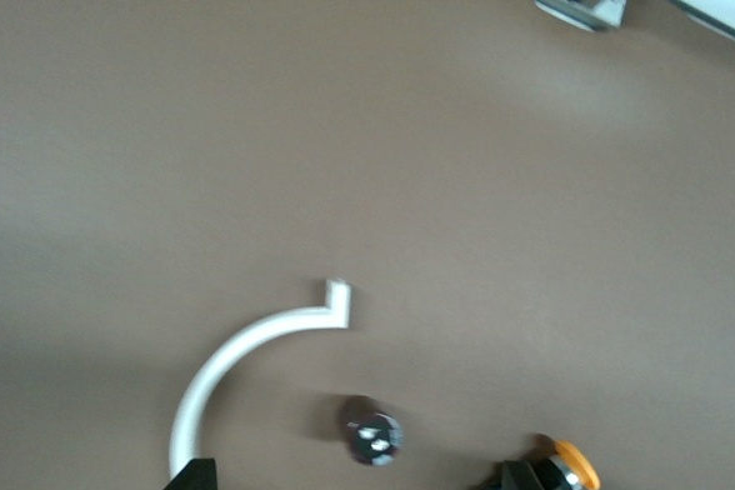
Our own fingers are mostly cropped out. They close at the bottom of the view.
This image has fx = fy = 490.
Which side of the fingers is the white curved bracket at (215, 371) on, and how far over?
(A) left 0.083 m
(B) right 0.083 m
A
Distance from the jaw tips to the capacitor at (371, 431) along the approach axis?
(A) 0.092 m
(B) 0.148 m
A
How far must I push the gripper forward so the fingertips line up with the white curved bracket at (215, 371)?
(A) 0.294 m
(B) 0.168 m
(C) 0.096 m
C
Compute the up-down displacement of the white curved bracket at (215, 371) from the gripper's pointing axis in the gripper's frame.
Up 0.018 m.
